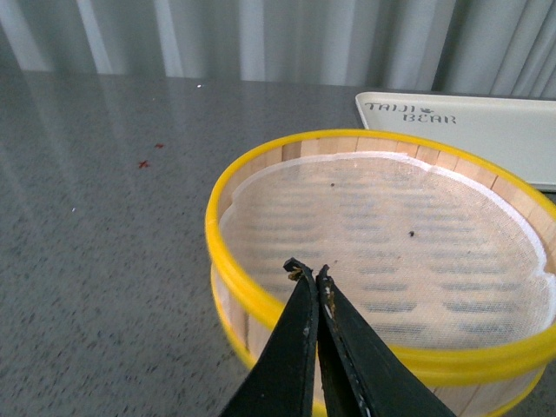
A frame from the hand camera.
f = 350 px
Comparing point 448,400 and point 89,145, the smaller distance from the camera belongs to point 448,400.
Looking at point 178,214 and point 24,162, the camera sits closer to point 178,214.
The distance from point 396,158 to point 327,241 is twelve centimetres.
